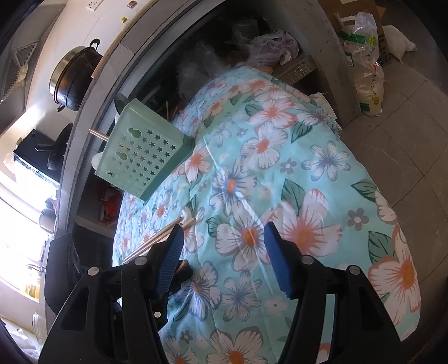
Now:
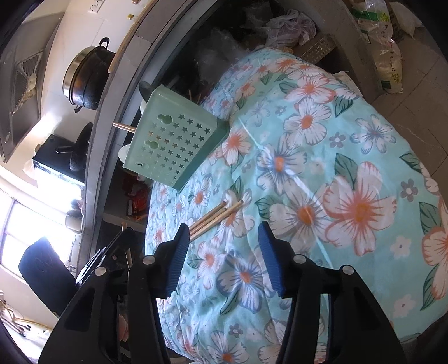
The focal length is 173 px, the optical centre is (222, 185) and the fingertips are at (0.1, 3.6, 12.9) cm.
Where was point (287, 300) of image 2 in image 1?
[228, 314]
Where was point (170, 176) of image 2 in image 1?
[137, 187]
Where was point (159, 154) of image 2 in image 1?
[127, 165]
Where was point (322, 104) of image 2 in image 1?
[280, 129]
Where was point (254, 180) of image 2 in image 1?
[207, 200]
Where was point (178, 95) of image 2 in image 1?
[149, 110]
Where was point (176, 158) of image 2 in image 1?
[143, 171]
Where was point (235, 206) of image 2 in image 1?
[188, 222]
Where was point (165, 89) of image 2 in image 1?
[138, 103]
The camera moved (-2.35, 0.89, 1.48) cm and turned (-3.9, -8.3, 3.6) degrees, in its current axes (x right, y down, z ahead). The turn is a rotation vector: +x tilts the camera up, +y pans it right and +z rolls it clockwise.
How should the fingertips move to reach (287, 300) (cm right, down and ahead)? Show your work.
Match in image 1: (228, 314)
Lens distortion: too large to triangulate
Depth by eye ~ 11.5 cm
Right of the camera ~ 5.6 cm
Down from the camera ~ 9.9 cm
From the fingertips = (right, down, depth) - fingertips = (5.6, 9.9, 11.5) - (0.1, 3.6, 12.9) = (5.5, 6.3, -1.4) cm
If I closed now, would that point be between the fingertips? no
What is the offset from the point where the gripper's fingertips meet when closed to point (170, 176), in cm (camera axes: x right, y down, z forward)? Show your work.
Match in image 1: (137, 187)
Lens distortion: small
With the camera's turn undone = (137, 187) rotated by (3.9, 8.3, -3.6) degrees = (166, 180)
Shift in x = 166 - 170 = -4 px, too small to triangulate
Depth by eye ~ 35.1 cm
Right of the camera ~ -10.8 cm
Down from the camera ~ -1.8 cm
From the fingertips = (right, down, depth) - fingertips = (-10.8, -1.8, 35.1) - (0.1, 3.6, 12.9) = (-10.9, -5.4, 22.2) cm
If I closed now, would that point be between the fingertips? no
